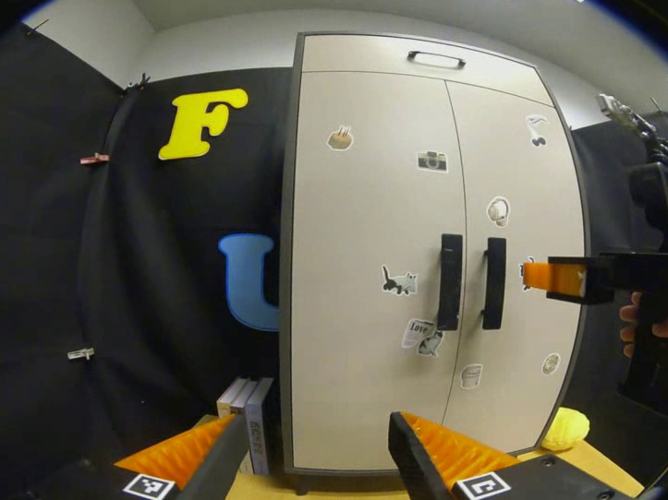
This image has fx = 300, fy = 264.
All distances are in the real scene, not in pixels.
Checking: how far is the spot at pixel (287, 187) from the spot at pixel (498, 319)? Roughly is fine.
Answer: 37 cm
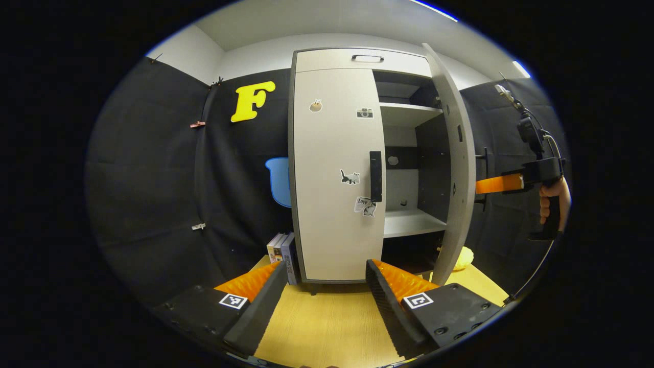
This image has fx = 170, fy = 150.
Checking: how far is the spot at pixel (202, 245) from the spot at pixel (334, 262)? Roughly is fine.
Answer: 83 cm
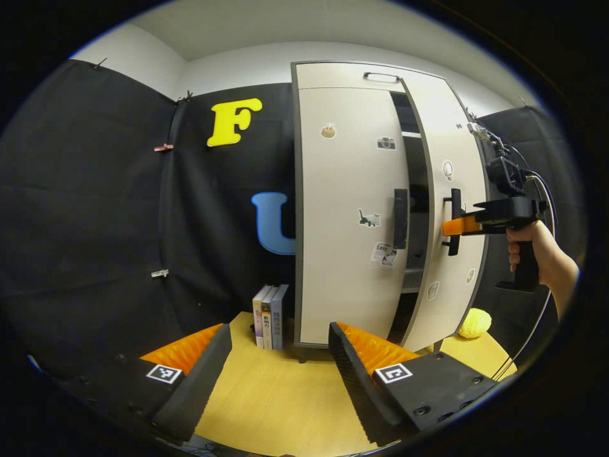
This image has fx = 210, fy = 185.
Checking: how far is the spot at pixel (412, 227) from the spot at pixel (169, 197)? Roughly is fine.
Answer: 107 cm
